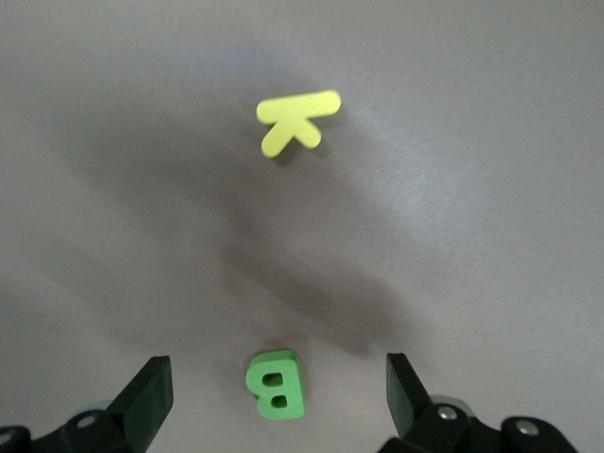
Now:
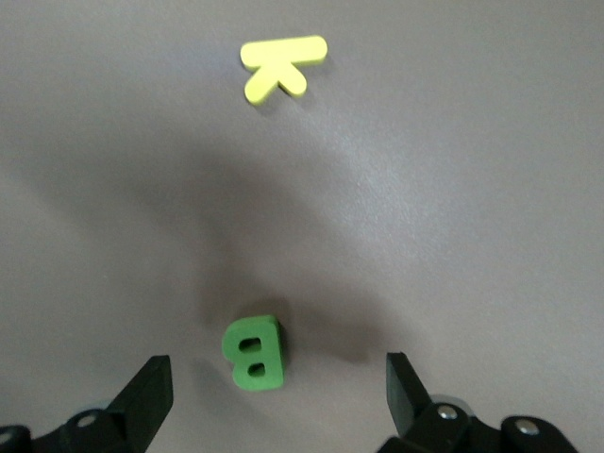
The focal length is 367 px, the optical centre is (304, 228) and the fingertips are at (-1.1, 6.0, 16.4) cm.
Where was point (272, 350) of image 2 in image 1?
[293, 384]
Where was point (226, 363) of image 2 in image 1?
[251, 395]
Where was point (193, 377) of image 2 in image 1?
[221, 404]
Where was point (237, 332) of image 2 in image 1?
[260, 367]
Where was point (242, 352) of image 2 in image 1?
[265, 385]
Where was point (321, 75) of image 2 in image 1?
[335, 126]
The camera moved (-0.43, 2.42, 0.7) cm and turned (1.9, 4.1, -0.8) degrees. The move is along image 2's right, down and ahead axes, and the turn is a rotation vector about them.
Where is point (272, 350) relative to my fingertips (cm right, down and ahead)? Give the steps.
Same point in image 1: (293, 384)
Lens distortion: small
Corrected for the turn = (293, 384) rotated by (-1.9, -4.1, 0.8) degrees = (264, 399)
Parallax in y = 399 - 350 = 49 px
Pixels from centre = 399 - 228 = 171 px
Depth = (focal length * move down - pixels from centre * move ahead) / parallax = (367 * 2.42 - 171 * 0.7) / 49 = (888.14 - 119.7) / 49 = 768.44 / 49 = 15.7 cm
Right of the camera = (x - centre x) * depth / focal length = (272 - 304) * 15.7 / 367 = -1.4 cm
Down from the camera = (y - centre y) * depth / focal length = (350 - 228) * 15.7 / 367 = 5.2 cm
Offset = (right, down, depth) - fingertips = (-1.4, 5.2, 15.7) - (-1.1, 6.0, 16.4) = (-0.3, -0.8, -0.7) cm
Between the fingers? yes
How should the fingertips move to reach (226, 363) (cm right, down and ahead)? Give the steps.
Same point in image 1: (251, 395)
Lens distortion: small
Corrected for the turn = (251, 395) rotated by (-1.9, -4.1, 0.8) degrees = (220, 411)
Parallax in y = 411 - 363 = 48 px
Pixels from centre = 411 - 228 = 183 px
Depth = (focal length * move down - pixels from centre * move ahead) / parallax = (367 * 2.42 - 183 * 0.7) / 48 = (888.14 - 128.1) / 48 = 760.04 / 48 = 15.8 cm
Right of the camera = (x - centre x) * depth / focal length = (226 - 304) * 15.8 / 367 = -3.4 cm
Down from the camera = (y - centre y) * depth / focal length = (363 - 228) * 15.8 / 367 = 5.8 cm
Offset = (right, down, depth) - fingertips = (-3.4, 5.8, 15.8) - (-1.1, 6.0, 16.4) = (-2.3, -0.2, -0.6) cm
Between the fingers? maybe
